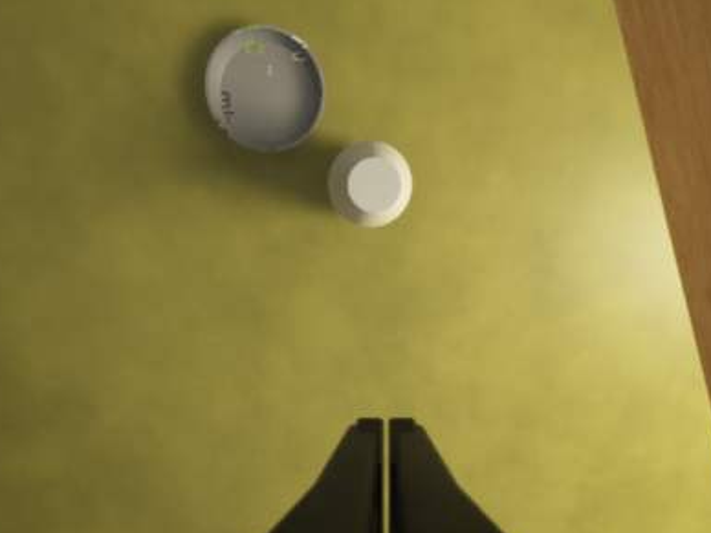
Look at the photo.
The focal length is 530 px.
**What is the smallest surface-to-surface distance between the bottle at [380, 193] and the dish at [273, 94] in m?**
0.024 m

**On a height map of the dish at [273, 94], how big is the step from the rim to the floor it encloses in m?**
0.012 m

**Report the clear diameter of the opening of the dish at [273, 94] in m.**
0.077 m

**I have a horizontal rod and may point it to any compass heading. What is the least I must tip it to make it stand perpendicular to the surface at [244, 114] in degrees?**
90°

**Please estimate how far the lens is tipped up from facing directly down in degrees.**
10°

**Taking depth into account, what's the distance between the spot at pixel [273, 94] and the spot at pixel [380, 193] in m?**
0.140 m

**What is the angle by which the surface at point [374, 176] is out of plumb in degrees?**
90°

